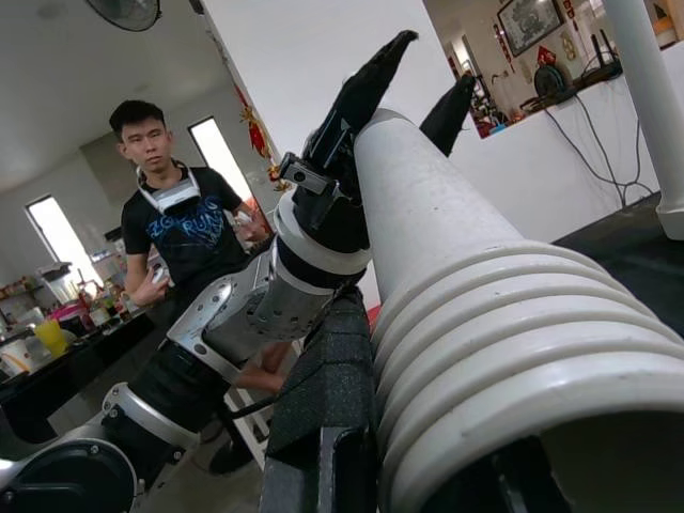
| closer to viewer the point at <524, 354> vs the point at <149, 362> | the point at <524, 354> |
| closer to viewer the point at <311, 234> vs the point at <508, 314> | the point at <508, 314> |
| closer to viewer the point at <319, 273> vs the point at <439, 304> | the point at <439, 304> |
| depth reading for the point at <186, 404> | 274 millimeters |
| est. distance the point at <311, 234> to the point at <508, 314> | 171 millimeters |
| the point at <319, 273> to the point at <149, 362> dist | 138 millimeters |
| est. distance the point at <524, 354> to the point at <439, 304> | 14 millimeters |
